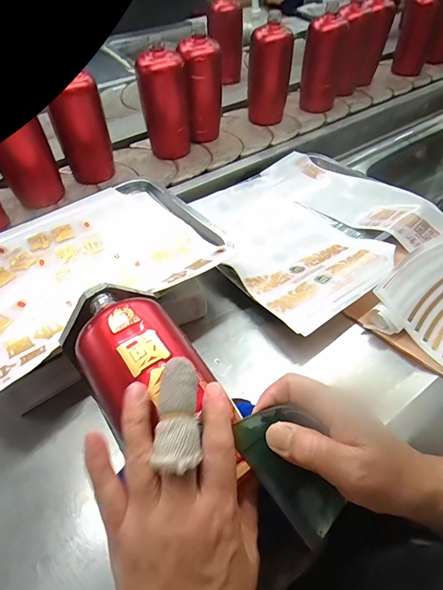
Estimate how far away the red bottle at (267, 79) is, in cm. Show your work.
Opposite edges: (274, 20), (263, 126)
Actual size: about 22.2 cm
Size in the image = sqrt((274 - 263)^2 + (126 - 20)^2) = 107 px
Focal length: about 360 px
Distance from the camera = focal length * actual size / size in the image = 360 * 22.2 / 107 = 74.7 cm
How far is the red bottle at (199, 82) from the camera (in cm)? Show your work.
Opposite edges: (196, 35), (213, 140)
Actual size: about 20.6 cm
Size in the image = sqrt((213 - 196)^2 + (140 - 35)^2) = 106 px
Distance from the camera = focal length * actual size / size in the image = 360 * 20.6 / 106 = 70.0 cm
